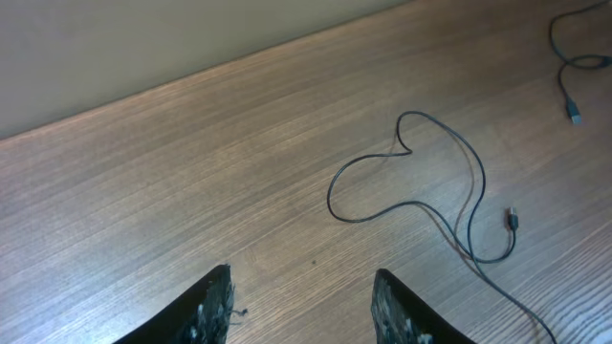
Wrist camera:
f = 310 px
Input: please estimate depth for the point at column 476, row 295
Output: 0.414 m
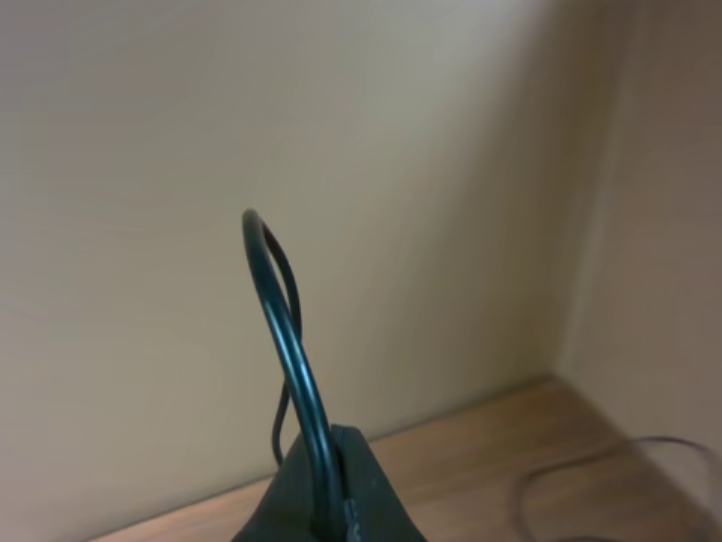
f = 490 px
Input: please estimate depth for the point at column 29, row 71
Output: 0.393 m
